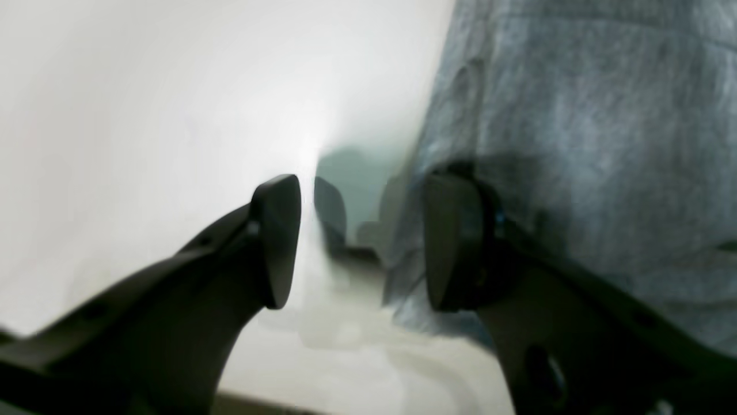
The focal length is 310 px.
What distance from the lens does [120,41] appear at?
13.1 centimetres

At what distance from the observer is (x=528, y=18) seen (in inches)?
3.86

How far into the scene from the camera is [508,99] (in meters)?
0.104

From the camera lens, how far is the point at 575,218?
0.117m

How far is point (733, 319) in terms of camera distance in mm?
115

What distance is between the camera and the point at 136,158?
0.488 feet

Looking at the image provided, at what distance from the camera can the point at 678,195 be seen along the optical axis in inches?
4.28

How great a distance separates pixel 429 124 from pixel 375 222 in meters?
0.048

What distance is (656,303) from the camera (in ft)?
0.389

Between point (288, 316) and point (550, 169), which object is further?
point (288, 316)

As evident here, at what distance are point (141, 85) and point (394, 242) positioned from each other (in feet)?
0.429

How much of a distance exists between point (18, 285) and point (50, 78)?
0.138m

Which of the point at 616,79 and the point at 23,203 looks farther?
the point at 23,203

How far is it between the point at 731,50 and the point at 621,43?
1.40 inches

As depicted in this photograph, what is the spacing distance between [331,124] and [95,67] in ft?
0.364

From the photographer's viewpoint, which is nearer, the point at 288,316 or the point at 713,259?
the point at 713,259

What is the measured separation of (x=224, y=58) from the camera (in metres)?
0.126

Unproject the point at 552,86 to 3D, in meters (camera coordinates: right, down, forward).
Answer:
(0.058, -0.041, 0.102)

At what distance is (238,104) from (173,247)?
0.281 feet

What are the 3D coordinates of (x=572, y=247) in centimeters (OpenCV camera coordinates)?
(7.6, 1.4, 12.0)

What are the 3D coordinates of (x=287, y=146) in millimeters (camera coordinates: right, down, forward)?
(-37, -27, 134)
